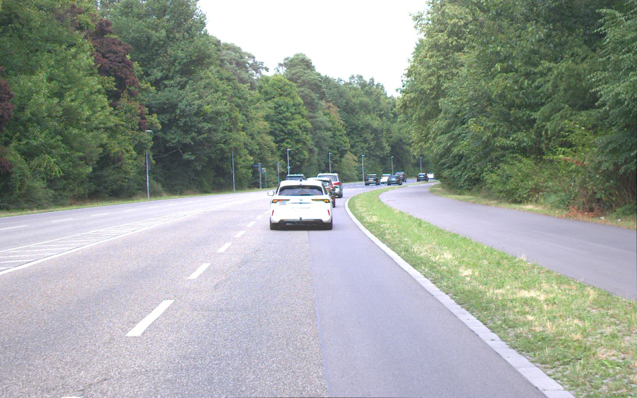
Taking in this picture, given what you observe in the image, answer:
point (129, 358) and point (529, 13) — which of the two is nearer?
point (129, 358)

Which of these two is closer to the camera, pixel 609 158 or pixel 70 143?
pixel 609 158

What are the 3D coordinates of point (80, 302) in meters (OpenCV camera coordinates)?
(-2.83, 1.28, 13.64)

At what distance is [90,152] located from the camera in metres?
68.6

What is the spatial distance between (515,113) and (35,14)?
3311 cm

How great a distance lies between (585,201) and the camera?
116ft

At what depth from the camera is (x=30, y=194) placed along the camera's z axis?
2394 inches

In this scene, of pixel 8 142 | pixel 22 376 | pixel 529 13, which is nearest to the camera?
pixel 22 376

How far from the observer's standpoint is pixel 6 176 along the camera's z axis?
58631mm

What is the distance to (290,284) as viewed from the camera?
15519 millimetres

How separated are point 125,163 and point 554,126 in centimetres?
4373

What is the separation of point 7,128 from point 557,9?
105ft

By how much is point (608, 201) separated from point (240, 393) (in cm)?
2695

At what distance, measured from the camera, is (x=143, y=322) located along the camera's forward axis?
11.7 metres

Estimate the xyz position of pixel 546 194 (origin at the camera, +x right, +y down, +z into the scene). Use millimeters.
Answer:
(8630, -27, 42653)

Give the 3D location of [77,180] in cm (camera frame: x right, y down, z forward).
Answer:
(-1453, -86, 6920)

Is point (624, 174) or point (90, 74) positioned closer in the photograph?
point (624, 174)

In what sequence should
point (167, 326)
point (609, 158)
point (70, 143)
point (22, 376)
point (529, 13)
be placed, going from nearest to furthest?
point (22, 376)
point (167, 326)
point (609, 158)
point (529, 13)
point (70, 143)

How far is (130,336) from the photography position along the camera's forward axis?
10648mm

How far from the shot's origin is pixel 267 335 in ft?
34.9

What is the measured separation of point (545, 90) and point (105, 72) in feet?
135

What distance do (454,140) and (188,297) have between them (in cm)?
5708

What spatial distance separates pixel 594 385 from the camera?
821cm
